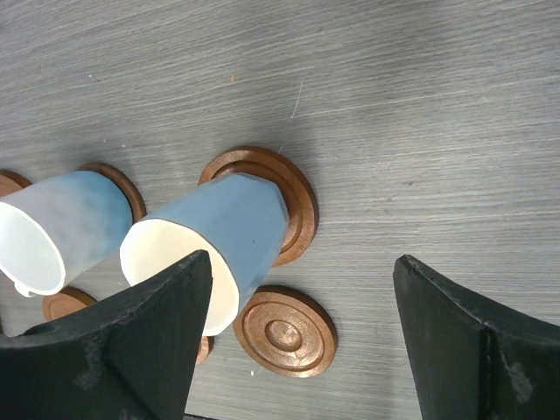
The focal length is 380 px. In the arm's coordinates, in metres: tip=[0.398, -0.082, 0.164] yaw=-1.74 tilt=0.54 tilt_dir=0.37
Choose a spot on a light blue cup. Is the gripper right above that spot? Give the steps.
Light blue cup: at (227, 219)
Spot straight below the gripper: (365, 159)
Offset right in the picture ≈ -0.067 m
Offset up in the picture ≈ -0.018 m
Picture right, in the arm's axes = (cos(yaw), sin(yaw)) = (cos(-1.74), sin(-1.74)) = (-0.168, -0.986)
Picture up, in the arm's axes = (-sin(yaw), cos(yaw)) = (0.986, -0.168)
Move = offset right × picture right + offset up × picture up = -0.067 × (-0.168, -0.986) + (-0.018) × (0.986, -0.168) = (-0.006, 0.069) m
New position = tip + move = (0.398, -0.082) + (-0.006, 0.069) = (0.392, -0.013) m
Length of the move = √((-0.006)² + 0.069²) = 0.069 m
Lined up (within 0.02 m)? 0.069 ≥ 0.02, so no
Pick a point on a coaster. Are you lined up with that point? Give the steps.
Coaster: at (284, 327)
Spot straight below the gripper: (365, 159)
Offset right in the picture ≈ -0.072 m
Offset up in the picture ≈ -0.180 m
Picture right, in the arm's axes = (cos(yaw), sin(yaw)) = (cos(-1.74), sin(-1.74)) = (-0.168, -0.986)
Picture up, in the arm's axes = (-sin(yaw), cos(yaw)) = (0.986, -0.168)
Move = offset right × picture right + offset up × picture up = -0.072 × (-0.168, -0.986) + (-0.180) × (0.986, -0.168) = (-0.165, 0.101) m
New position = tip + move = (0.398, -0.082) + (-0.165, 0.101) = (0.233, 0.019) m
Length of the move = √((-0.165)² + 0.101²) = 0.193 m
Lined up (within 0.02 m)? 0.193 ≥ 0.02, so no
